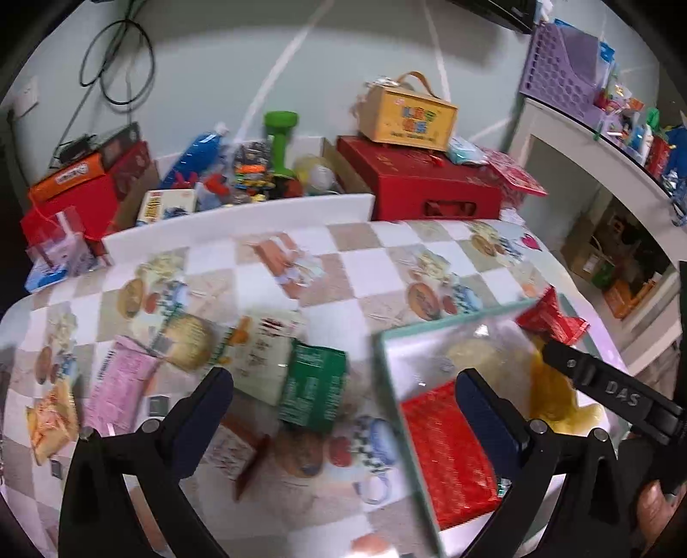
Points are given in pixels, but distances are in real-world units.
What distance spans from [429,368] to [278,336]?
0.464 ft

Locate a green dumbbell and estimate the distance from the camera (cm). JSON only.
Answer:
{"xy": [281, 142], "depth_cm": 48.6}

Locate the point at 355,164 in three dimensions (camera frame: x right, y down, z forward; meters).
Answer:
(0.025, -0.259, 0.477)

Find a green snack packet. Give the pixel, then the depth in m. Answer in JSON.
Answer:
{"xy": [314, 391], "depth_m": 0.189}

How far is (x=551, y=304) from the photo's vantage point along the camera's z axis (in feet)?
0.784

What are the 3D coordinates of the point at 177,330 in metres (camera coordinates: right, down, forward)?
(-0.149, 0.032, 0.204)

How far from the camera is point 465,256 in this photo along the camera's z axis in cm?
34.6

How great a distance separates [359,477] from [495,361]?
14.9 cm

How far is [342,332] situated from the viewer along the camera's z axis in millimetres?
253

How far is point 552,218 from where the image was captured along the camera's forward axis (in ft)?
3.522

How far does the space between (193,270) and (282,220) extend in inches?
5.35

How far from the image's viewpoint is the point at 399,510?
5.91 inches

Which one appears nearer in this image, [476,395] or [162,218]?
[476,395]

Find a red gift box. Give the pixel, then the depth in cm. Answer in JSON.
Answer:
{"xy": [430, 185], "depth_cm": 43.6}

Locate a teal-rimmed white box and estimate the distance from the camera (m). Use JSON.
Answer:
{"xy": [389, 344], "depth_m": 0.236}

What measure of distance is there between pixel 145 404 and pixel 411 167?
0.543 meters

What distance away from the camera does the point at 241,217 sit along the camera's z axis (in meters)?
0.315

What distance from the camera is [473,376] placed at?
0.094 meters

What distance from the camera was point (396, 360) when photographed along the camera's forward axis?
236 mm

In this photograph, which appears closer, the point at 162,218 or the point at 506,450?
the point at 506,450

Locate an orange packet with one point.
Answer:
[52, 425]

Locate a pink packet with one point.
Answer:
(120, 386)

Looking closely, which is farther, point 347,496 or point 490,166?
point 490,166
